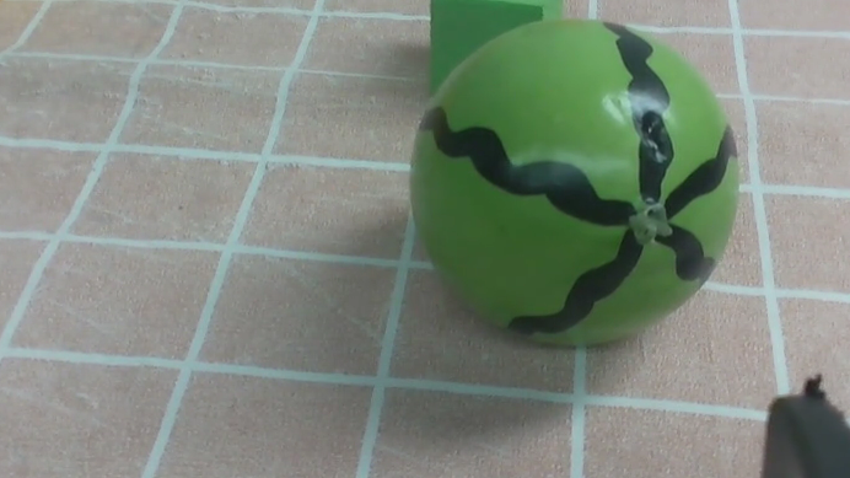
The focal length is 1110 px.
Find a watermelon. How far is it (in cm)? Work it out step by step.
Location: (574, 183)
Edge pixels: (410, 182), (738, 182)
Size in pixels = 738 - 410 = 328 px
True size ~ 7.6 cm
Depth = focal length * true size / size in pixels = 1110 * 7.6 / 328 = 25.7 cm
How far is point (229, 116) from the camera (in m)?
0.354
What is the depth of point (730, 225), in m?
0.259
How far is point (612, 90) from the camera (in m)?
0.243
